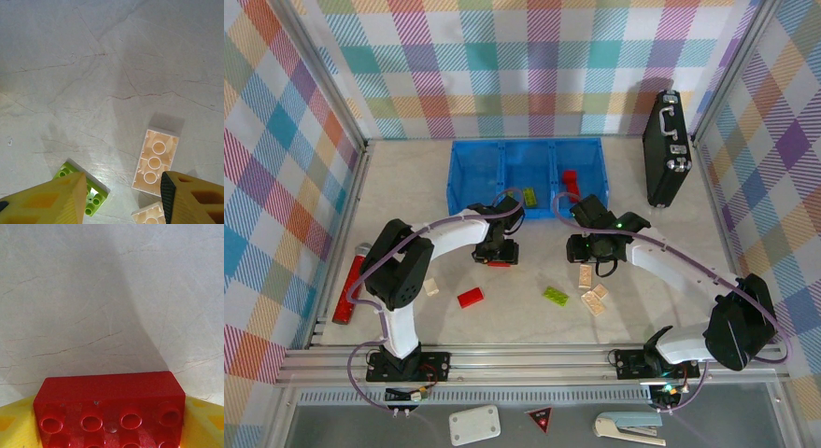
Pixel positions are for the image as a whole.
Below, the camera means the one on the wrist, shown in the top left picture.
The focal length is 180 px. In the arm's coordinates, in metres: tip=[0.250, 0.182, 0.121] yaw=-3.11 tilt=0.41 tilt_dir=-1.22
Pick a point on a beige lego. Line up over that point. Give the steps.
Beige lego: at (156, 160)
Where the gripper would land: (137, 137)
Error right in the picture ≈ 0.020 m
Error up in the picture ≈ -0.019 m
Picture right, in the arm's axes = (cos(yaw), sin(yaw)) = (cos(-3.11), sin(-3.11)) = (-1.000, -0.032)
Picture up, in the arm's axes = (-sin(yaw), cos(yaw)) = (0.032, -1.000)
Move = error right * picture right + error up * picture up = 0.020 * (-1.000, -0.032) + (-0.019) * (0.032, -1.000) = (-0.021, 0.018) m
New position = tip + move = (0.250, 0.182) + (-0.021, 0.018) = (0.229, 0.200) m
Distance to move = sqrt((-0.021)^2 + 0.018^2) = 0.028 m
Lined up already (within 0.02 m)? 0.028 >= 0.02, so no
